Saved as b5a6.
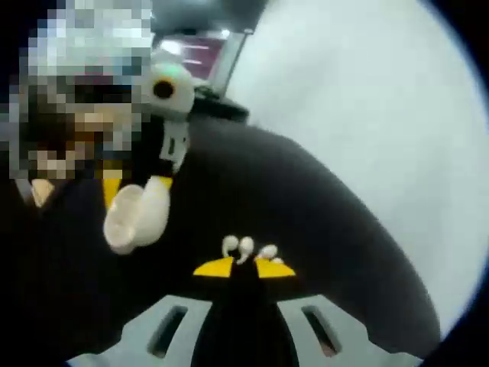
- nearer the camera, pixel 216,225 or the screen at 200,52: Pixel 216,225
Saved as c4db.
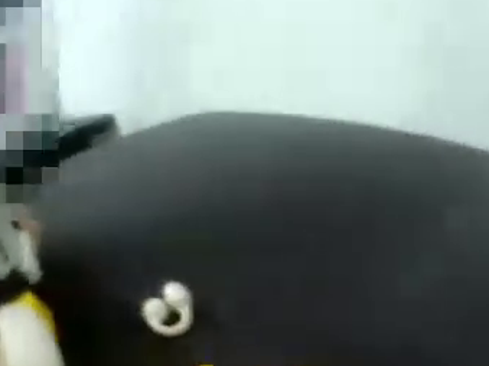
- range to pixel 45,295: 18 cm
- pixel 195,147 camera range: 48 cm
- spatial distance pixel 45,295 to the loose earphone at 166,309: 11 cm
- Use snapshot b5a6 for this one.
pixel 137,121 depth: 14 cm
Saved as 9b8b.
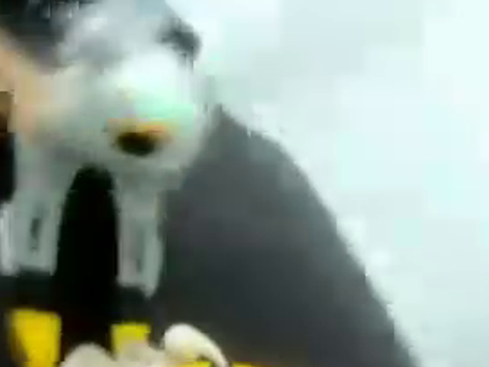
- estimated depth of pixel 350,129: 78 cm
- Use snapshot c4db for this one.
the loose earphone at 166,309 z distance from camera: 15 cm
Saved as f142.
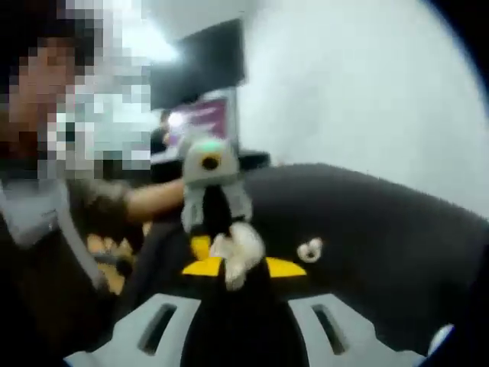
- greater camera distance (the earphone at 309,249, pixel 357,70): Pixel 357,70
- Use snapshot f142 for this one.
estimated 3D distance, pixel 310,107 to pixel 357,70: 38 cm
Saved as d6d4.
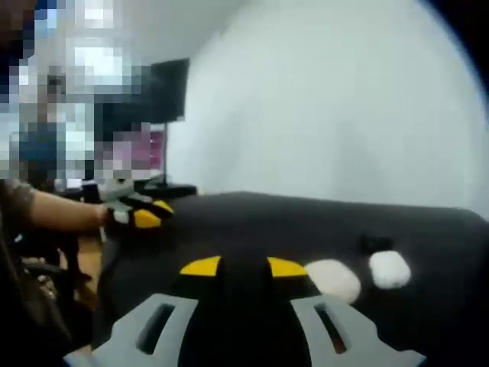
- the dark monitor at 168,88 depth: 64 cm
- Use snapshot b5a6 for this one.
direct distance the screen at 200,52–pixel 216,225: 73 cm
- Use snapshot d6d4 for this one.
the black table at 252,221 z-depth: 36 cm
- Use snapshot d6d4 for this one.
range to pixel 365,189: 45 cm
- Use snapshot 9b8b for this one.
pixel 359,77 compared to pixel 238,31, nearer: Pixel 359,77
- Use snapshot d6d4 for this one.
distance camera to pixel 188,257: 20 cm
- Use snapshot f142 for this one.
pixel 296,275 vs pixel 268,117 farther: Pixel 268,117
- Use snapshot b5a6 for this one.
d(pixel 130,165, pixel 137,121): 5 cm
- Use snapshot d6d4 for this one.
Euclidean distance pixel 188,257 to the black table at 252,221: 19 cm
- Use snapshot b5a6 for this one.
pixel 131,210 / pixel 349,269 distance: 25 cm
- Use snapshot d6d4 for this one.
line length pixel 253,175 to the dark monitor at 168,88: 66 cm
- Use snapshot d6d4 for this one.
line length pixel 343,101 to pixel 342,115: 6 cm
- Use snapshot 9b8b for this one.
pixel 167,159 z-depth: 19 cm
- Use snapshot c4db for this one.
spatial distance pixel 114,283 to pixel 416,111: 47 cm
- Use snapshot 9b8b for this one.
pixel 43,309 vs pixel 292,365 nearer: Pixel 43,309
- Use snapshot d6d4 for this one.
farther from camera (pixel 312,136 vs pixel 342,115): Pixel 312,136
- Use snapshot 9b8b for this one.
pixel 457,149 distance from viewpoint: 59 cm
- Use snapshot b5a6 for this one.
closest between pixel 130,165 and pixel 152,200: Pixel 152,200
